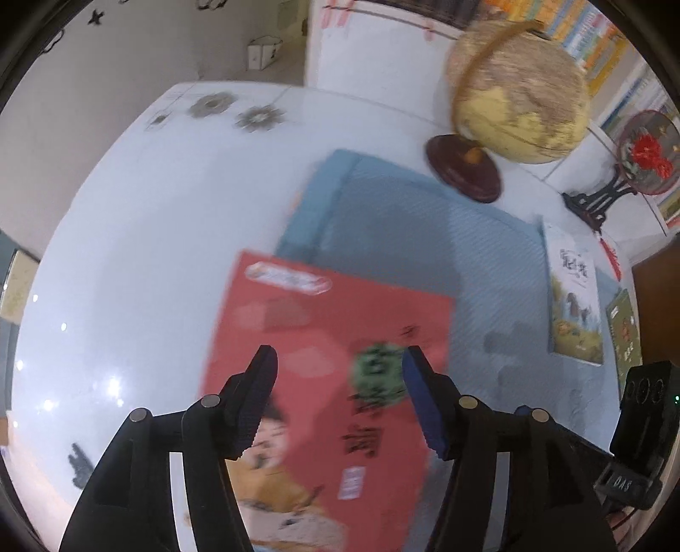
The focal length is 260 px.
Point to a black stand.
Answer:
[588,206]

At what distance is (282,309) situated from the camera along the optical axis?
0.18 meters

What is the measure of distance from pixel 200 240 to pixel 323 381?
0.20 metres

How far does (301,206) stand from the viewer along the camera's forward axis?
26.9 centimetres

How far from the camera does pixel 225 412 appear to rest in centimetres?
6.7

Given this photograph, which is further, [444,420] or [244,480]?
[244,480]

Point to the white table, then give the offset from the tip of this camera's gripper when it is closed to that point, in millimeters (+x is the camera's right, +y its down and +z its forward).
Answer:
(148, 237), offset (-221, -88, 115)

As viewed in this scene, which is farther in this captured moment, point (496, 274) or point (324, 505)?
point (496, 274)

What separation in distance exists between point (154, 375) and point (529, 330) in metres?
0.42

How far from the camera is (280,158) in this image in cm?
30.4

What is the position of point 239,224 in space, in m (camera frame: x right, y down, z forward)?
(-0.106, -0.063, 0.264)

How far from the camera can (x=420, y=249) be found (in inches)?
10.60

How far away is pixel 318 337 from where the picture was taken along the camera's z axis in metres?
0.17

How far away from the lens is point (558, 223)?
35.1 cm

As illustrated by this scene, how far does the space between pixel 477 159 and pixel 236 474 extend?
0.46m

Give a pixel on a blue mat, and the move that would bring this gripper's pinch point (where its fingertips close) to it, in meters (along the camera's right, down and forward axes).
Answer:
(425, 237), offset (0.097, -0.085, 0.145)

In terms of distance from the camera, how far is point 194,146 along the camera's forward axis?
302mm

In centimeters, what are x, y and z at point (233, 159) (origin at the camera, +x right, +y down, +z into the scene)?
(-13.7, -16.3, 29.7)

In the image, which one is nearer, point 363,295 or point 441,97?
point 363,295

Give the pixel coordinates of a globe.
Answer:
[518,88]

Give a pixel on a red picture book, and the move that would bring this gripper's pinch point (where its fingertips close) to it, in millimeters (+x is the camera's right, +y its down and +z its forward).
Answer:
[332, 382], offset (-3, 32, 35)

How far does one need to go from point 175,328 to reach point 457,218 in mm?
340
